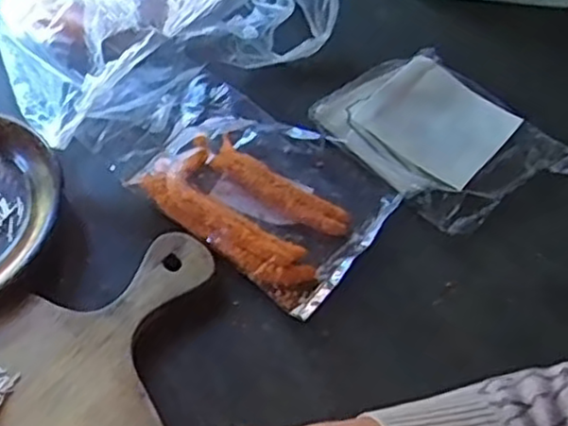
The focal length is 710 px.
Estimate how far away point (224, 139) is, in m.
0.54
